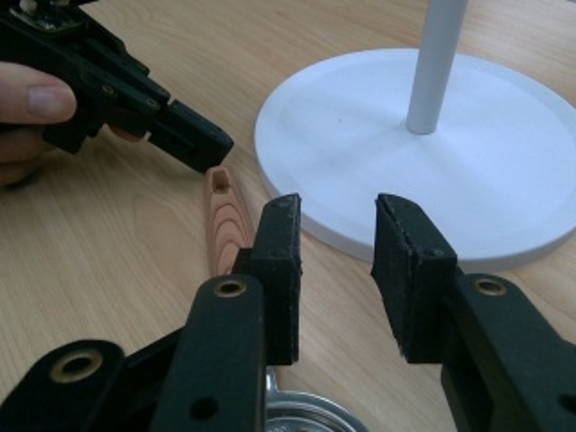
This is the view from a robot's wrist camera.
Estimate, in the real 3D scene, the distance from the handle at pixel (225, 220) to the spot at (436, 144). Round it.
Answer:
approximately 0.13 m
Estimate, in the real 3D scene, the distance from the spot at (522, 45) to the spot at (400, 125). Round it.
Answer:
approximately 0.18 m
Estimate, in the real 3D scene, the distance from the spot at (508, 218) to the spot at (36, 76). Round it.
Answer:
approximately 0.23 m
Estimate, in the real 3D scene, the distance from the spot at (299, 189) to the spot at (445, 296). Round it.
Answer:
approximately 0.14 m
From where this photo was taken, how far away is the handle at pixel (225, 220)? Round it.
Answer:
approximately 0.19 m
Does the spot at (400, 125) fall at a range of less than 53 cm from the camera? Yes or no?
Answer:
yes
